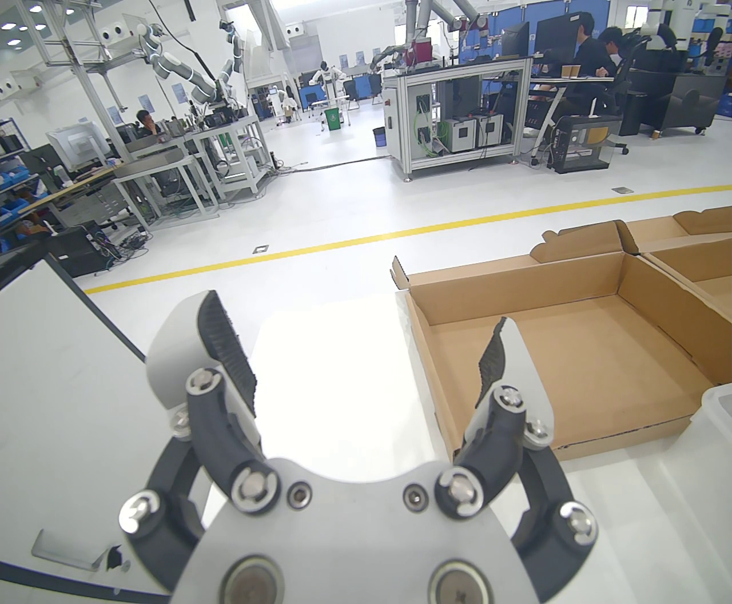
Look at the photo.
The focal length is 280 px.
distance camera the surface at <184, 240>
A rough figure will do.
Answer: Somewhere near 111 inches.
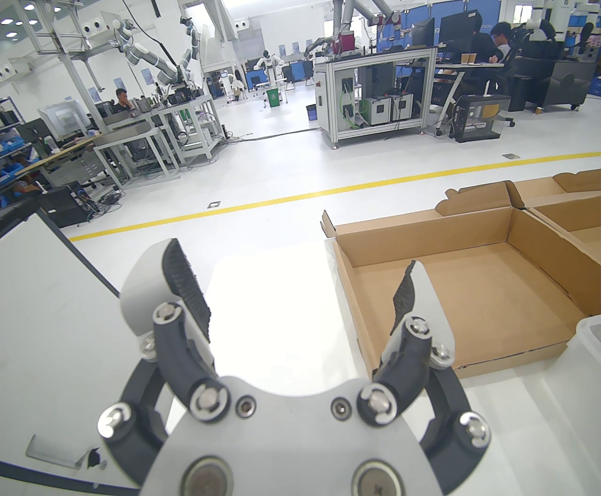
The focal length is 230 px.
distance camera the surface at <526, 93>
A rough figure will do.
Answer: Somewhere near 112 inches.
